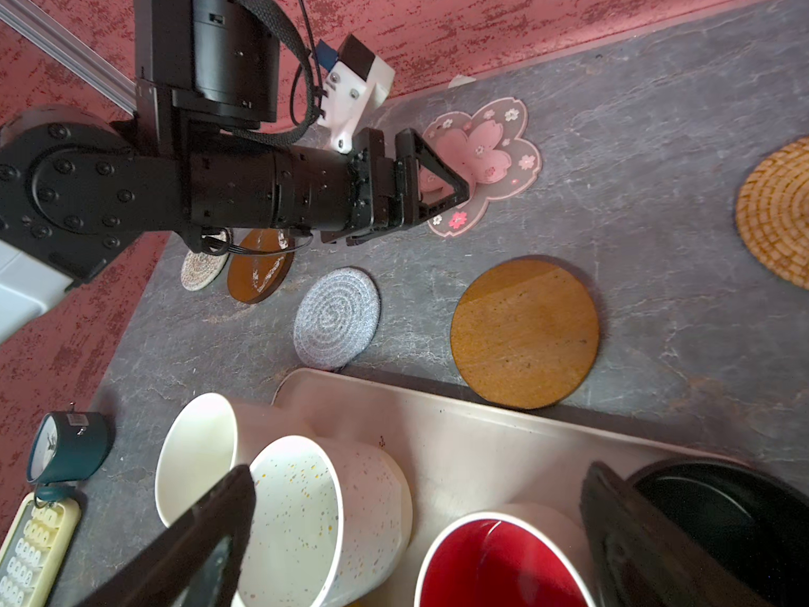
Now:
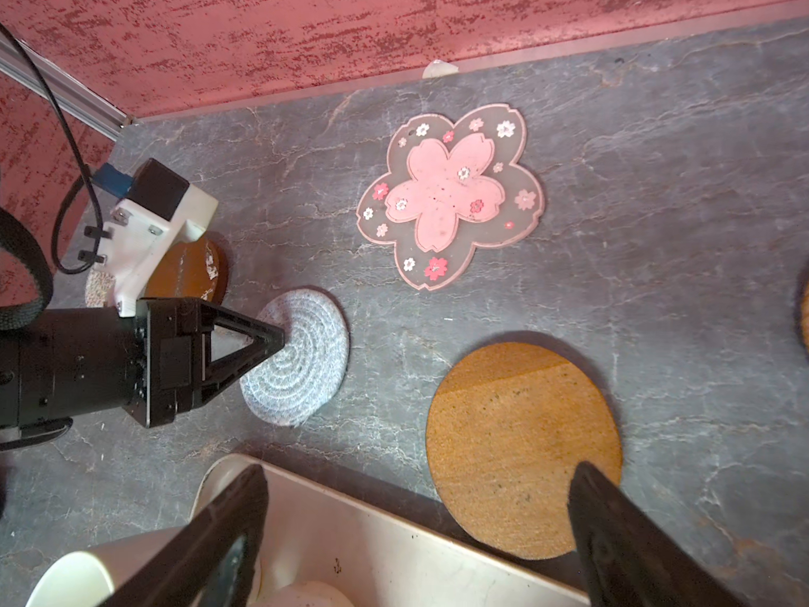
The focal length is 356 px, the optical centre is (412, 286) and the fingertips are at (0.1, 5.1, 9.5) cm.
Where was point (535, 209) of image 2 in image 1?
[534, 168]
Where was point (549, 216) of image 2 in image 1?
[546, 172]
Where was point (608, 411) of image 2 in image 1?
[590, 301]
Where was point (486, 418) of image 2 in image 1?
[497, 315]
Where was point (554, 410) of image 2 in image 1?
[548, 302]
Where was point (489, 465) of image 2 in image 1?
[499, 347]
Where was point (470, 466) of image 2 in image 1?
[484, 350]
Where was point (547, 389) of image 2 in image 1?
[543, 288]
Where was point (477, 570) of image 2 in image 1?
[491, 428]
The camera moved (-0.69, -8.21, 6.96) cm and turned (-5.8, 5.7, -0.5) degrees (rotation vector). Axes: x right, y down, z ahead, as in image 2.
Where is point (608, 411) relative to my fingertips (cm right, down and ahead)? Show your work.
Match in image 1: (590, 301)
Lens distortion: small
Without the rotation = (590, 301) rotated by (5.8, -5.7, 0.5) degrees = (548, 266)
Disparity in y = 266 - 411 = -145 px
Pixels from centre = 266 - 286 = -20 px
Depth = (focal length * move down - pixels from centre * move ahead) / disparity = (356 * (-8.21) - (-20) * 6.96) / (-145) = (-2922.76 - (-139.2)) / (-145) = -2783.56 / (-145) = 19.2 cm
Right of the camera: about 10.6 cm
Down from the camera: about 6.3 cm
Offset = (right, down, depth) - fingertips = (10.6, 6.3, 19.2) - (0.1, 5.1, 9.5) = (10.5, 1.2, 9.7) cm
Between the fingers? no
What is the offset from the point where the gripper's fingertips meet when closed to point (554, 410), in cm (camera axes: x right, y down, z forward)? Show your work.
Match in image 1: (548, 302)
Lens distortion: small
Without the rotation = (548, 302) rotated by (5.8, -5.7, 0.5) degrees = (509, 267)
Disparity in y = 267 - 410 = -143 px
Pixels from centre = 267 - 286 = -19 px
Depth = (focal length * move down - pixels from centre * move ahead) / disparity = (356 * (-8.21) - (-19) * 6.96) / (-143) = (-2922.76 - (-132.24)) / (-143) = -2790.52 / (-143) = 19.5 cm
Right of the camera: about 7.8 cm
Down from the camera: about 6.3 cm
Offset = (right, down, depth) - fingertips = (7.8, 6.3, 19.5) - (0.1, 5.1, 9.5) = (7.7, 1.2, 10.0) cm
Between the fingers? no
